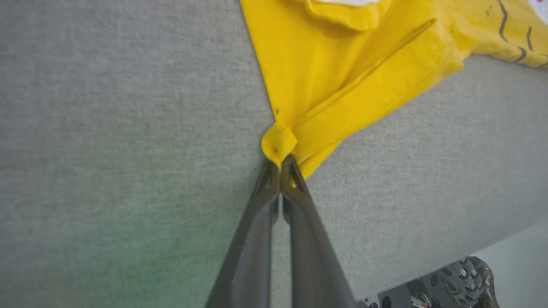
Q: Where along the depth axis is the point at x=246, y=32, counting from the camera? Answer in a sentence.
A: The point at x=246, y=32 is at a depth of 9.7 centimetres.
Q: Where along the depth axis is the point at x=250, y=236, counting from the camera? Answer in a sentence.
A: The point at x=250, y=236 is at a depth of 6.4 centimetres.
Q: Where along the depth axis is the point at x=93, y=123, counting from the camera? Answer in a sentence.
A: The point at x=93, y=123 is at a depth of 8.1 centimetres.
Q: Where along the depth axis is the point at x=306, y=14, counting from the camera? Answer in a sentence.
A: The point at x=306, y=14 is at a depth of 10.2 centimetres.
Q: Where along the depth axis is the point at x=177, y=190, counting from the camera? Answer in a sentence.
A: The point at x=177, y=190 is at a depth of 9.2 centimetres.
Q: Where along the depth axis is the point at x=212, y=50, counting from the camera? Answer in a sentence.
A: The point at x=212, y=50 is at a depth of 9.3 centimetres.
